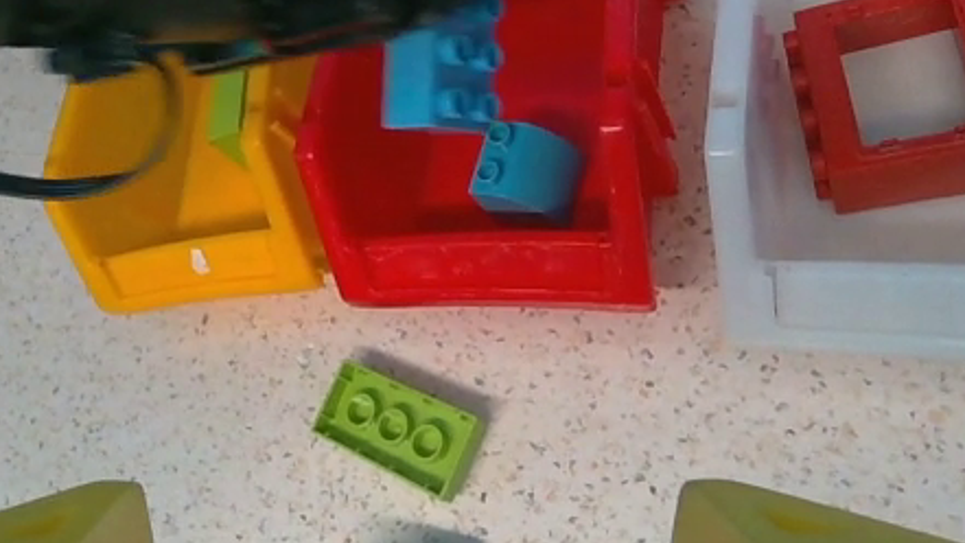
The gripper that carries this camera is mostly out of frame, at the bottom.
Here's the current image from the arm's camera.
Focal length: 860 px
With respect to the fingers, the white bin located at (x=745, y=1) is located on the right.
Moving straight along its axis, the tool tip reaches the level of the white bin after 7.3 in.
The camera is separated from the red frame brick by 11.5 in.
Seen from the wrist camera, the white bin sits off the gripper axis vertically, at 0.6 in up.
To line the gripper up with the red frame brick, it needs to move 6.9 in to the right.
